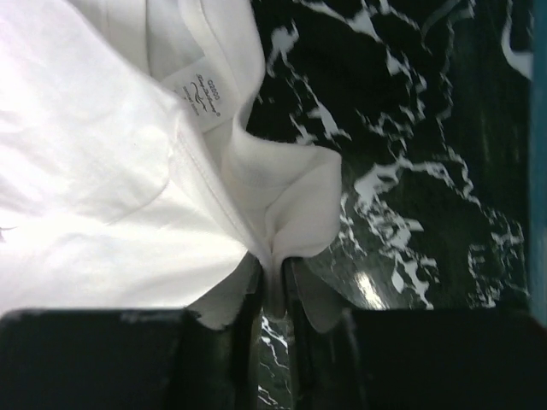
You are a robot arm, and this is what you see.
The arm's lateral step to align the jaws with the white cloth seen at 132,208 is 8.5 cm left.
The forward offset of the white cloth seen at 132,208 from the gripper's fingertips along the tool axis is 4.8 cm.
